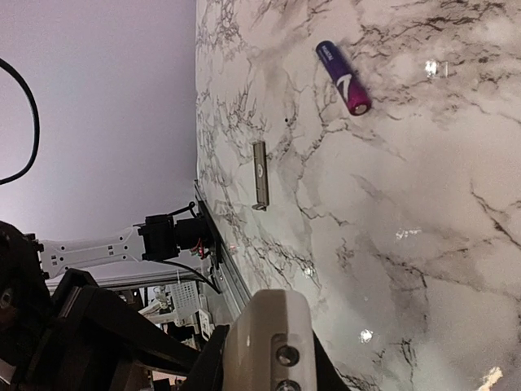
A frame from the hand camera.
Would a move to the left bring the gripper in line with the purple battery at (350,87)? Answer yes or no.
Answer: no
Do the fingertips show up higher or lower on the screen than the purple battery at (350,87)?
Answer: In the frame, the fingertips appear lower than the purple battery at (350,87).
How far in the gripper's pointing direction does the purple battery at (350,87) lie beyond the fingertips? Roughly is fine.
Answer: The forward distance from the fingertips along the approach axis to the purple battery at (350,87) is 2in.
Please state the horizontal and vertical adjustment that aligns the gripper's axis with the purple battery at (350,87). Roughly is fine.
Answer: To center the purple battery at (350,87) on the tool axis, the gripper moves 2in right and 3in up.
